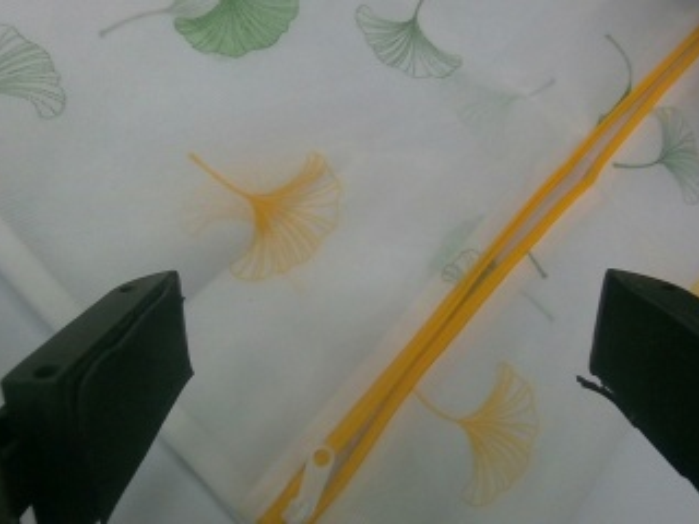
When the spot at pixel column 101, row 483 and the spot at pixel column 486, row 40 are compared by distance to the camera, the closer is the spot at pixel column 101, row 483.
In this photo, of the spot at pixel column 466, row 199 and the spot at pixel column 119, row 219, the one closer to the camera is the spot at pixel column 119, row 219.
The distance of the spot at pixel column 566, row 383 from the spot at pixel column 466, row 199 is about 92 mm.
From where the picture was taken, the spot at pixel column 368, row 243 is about 196 mm away.
